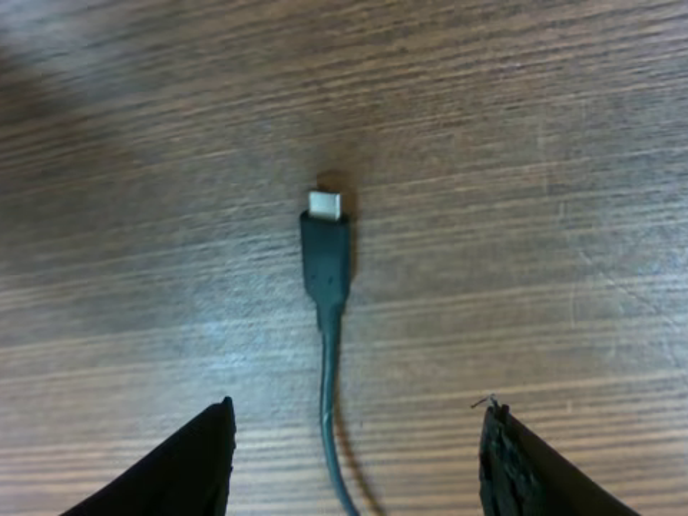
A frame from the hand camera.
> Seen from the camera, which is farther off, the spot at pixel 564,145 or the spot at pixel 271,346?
the spot at pixel 271,346
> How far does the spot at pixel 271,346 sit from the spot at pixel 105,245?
0.054 m
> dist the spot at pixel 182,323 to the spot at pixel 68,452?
0.088 m
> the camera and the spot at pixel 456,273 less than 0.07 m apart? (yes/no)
no
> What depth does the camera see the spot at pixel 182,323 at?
0.140 m
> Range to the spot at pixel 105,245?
0.130 m
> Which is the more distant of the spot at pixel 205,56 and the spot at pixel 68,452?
the spot at pixel 68,452
